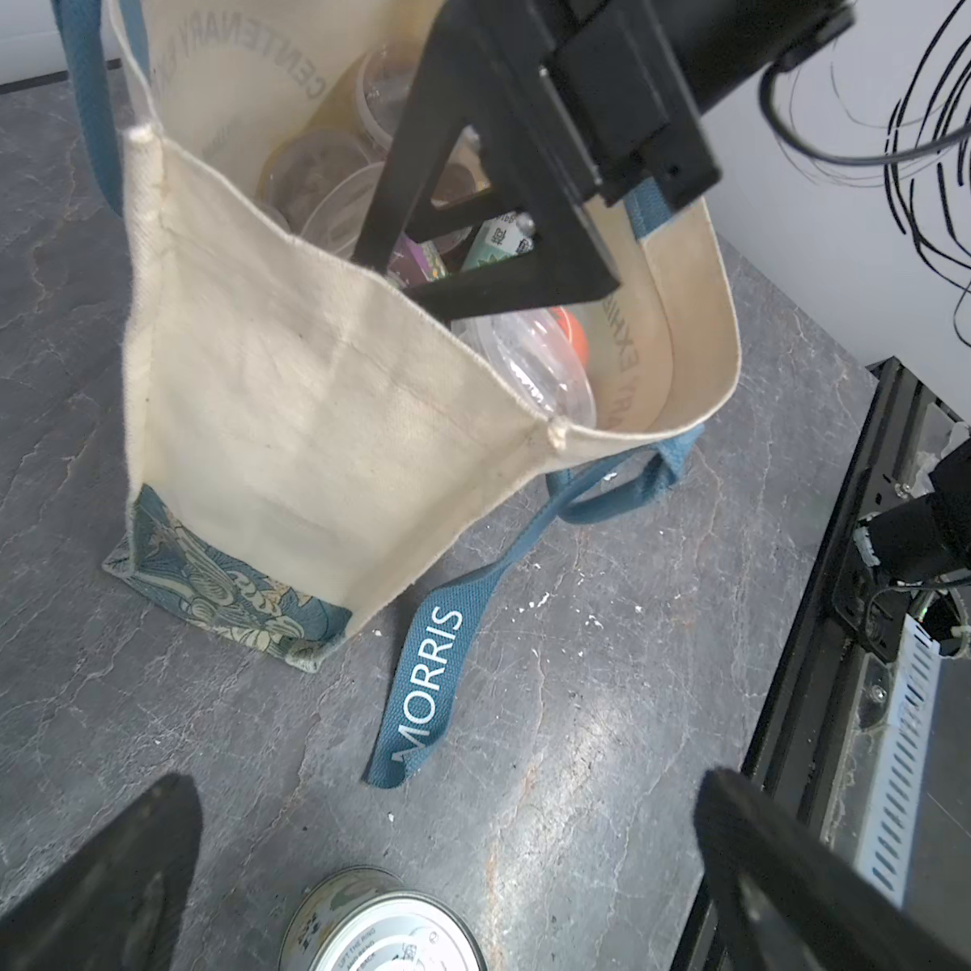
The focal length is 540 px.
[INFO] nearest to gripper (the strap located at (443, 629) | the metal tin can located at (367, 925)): the metal tin can
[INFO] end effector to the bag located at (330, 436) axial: 3.6 in
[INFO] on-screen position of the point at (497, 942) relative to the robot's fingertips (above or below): below
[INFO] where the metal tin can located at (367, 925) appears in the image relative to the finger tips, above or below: below
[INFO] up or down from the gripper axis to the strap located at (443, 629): down
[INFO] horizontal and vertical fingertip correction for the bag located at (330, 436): 1.4 in to the left / 1.1 in up
